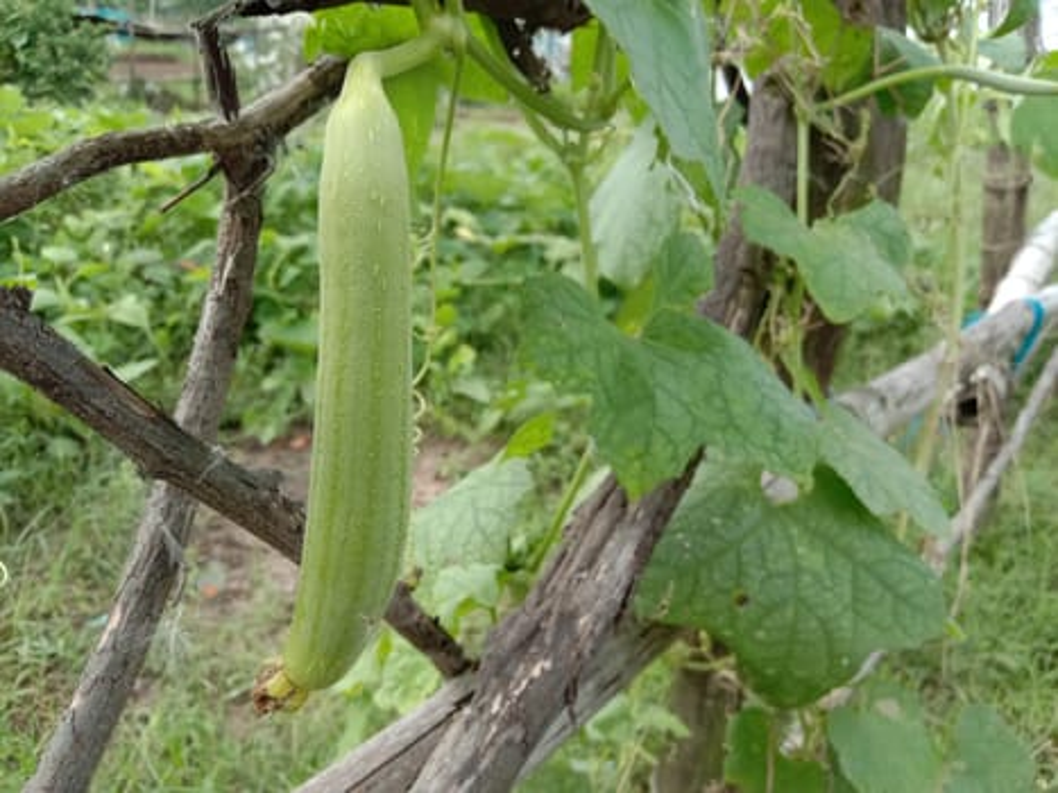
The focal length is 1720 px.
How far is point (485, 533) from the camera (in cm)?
97.0
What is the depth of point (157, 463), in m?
0.705
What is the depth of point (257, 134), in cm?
76.7
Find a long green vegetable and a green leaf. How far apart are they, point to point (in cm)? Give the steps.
Long green vegetable: pixel (354, 397), depth: about 63.3 cm
Green leaf: pixel (789, 581), depth: about 95.7 cm
Offset across the image: about 23.3 cm
Depth offset = 95.7 - 63.3 = 32.4 cm
Distance = sqrt(offset across the image^2 + depth offset^2) = sqrt(23.3^2 + 32.4^2) = 39.9 cm
